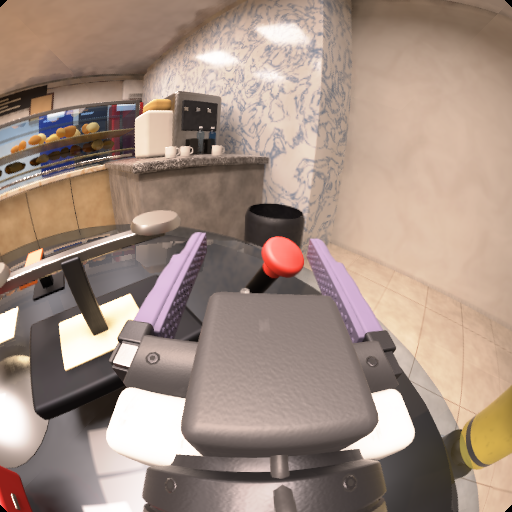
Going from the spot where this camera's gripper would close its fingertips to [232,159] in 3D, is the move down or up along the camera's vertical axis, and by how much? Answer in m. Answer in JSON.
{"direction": "up", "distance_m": 0.789}

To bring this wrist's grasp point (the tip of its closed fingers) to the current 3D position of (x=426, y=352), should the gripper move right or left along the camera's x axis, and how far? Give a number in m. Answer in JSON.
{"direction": "right", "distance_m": 1.185}

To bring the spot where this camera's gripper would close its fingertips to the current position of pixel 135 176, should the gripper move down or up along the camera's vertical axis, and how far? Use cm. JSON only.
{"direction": "up", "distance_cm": 54.7}

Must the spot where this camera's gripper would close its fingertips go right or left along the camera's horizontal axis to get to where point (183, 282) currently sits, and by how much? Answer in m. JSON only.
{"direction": "left", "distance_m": 0.039}

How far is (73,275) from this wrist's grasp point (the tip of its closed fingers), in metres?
0.21

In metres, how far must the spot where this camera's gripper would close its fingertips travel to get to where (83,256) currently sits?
0.20

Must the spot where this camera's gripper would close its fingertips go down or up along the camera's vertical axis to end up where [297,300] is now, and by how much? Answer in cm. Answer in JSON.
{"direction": "down", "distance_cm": 1.9}

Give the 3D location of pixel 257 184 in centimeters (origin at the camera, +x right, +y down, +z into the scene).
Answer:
(1.5, -70.4, 204.1)

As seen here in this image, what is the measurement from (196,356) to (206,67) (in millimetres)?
3330

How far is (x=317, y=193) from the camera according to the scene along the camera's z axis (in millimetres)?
1853

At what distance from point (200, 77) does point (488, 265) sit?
411.1cm

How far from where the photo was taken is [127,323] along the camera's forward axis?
0.237ft

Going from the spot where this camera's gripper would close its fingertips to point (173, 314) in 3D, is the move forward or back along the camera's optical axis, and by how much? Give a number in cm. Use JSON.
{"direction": "back", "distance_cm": 7.8}

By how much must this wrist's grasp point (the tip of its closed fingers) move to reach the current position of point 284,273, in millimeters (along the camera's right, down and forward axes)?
(20, 22, -9)

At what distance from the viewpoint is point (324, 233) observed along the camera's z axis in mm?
2286

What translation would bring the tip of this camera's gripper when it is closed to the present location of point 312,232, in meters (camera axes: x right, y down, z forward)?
(0.554, -0.222, 1.890)

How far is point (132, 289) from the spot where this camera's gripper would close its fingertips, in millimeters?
277

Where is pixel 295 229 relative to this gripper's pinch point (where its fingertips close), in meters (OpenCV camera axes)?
(0.285, -0.184, 1.368)

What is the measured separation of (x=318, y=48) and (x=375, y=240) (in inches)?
79.05

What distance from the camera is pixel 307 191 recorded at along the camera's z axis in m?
1.77
